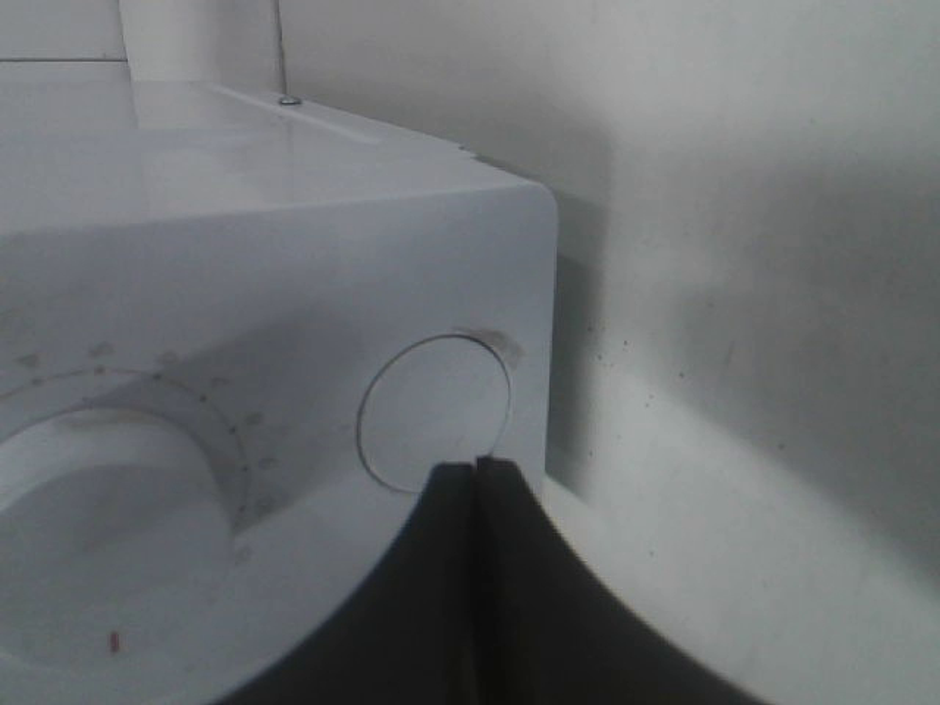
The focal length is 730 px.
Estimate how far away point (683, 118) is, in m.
0.145
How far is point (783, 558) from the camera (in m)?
0.140
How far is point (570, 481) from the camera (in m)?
0.202
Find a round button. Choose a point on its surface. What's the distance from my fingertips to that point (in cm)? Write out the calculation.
Where the fingertips would meet: pixel (470, 513), depth ≈ 12.0 cm
Round button: pixel (435, 407), depth ≈ 15.6 cm
Ahead = object depth − fingertip depth = 15.6 − 12.0 = 3.6 cm
Right of the fingertips ≈ -0.7 cm
Down from the fingertips ≈ -1.3 cm
Distance = √(ahead² + right² + down²) = √(3.6² + (-0.7)² + (-1.3)²) = 3.9 cm
